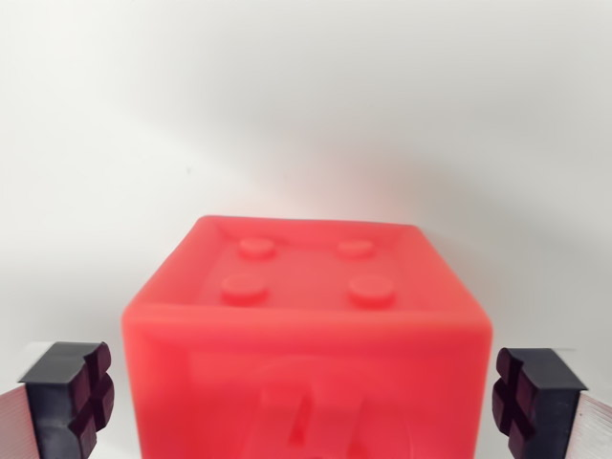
### Looking at this photo, would you say point (206, 100) is nearer to the camera than point (462, 335)? True or false?
false

### what is distance of point (207, 295) to the camera
Answer in m. Leave out the unit.
0.079

### I'm trying to tell which is farther from the camera, point (163, 393) or point (401, 253).
point (401, 253)

### how far away is point (108, 217) from the camera in this shot
Answer in m. Leave out the unit.
0.114

